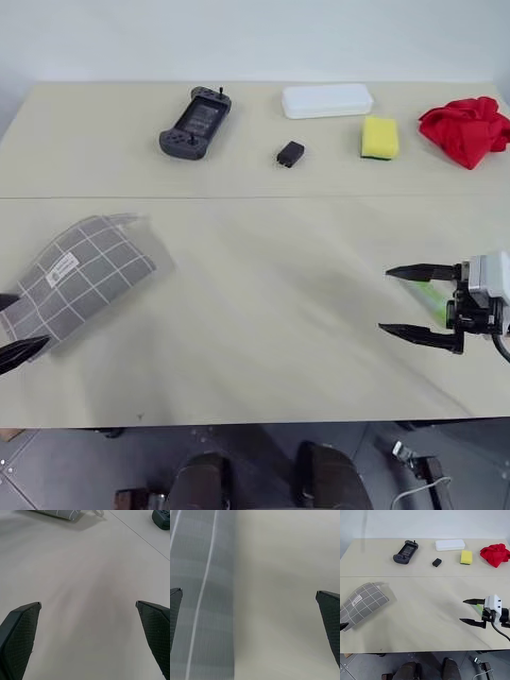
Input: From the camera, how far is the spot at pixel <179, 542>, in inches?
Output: roughly 8.9 inches
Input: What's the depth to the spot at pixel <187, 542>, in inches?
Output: roughly 9.0 inches
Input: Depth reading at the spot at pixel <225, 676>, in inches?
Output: roughly 6.8 inches
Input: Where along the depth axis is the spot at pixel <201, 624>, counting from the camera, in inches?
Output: roughly 7.4 inches
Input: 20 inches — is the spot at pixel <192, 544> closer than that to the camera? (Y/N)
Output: Y
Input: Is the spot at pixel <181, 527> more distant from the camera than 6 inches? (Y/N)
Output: Y
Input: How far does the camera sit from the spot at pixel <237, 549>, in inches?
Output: roughly 9.4 inches
